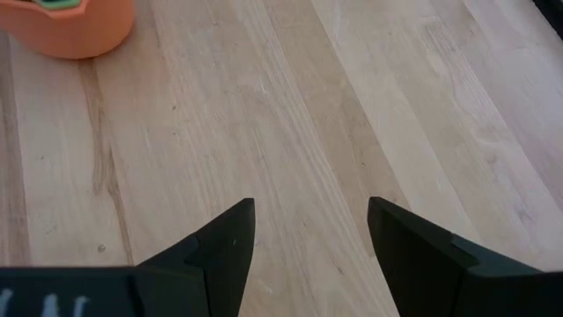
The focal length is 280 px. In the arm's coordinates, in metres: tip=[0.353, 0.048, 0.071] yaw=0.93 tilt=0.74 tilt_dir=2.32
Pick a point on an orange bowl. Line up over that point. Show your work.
Orange bowl: at (75, 33)
Where the gripper would land: (279, 232)
Offset right in the picture ≈ -0.128 m
Offset up in the picture ≈ 0.107 m
Picture right, in the arm's axes = (cos(yaw), sin(yaw)) = (cos(0.93), sin(0.93)) = (0.598, 0.802)
Picture up, in the arm's axes = (-sin(yaw), cos(yaw)) = (-0.802, 0.598)
Move = offset right × picture right + offset up × picture up = -0.128 × (0.598, 0.802) + 0.107 × (-0.802, 0.598) = (-0.162, -0.039) m
Target = tip + move = (0.353, 0.048) + (-0.162, -0.039) = (0.191, 0.009) m
Distance to move = √((-0.162)² + (-0.039)²) = 0.167 m
Lined up before moving (within 0.02 m)? 0.167 ≥ 0.02, so no
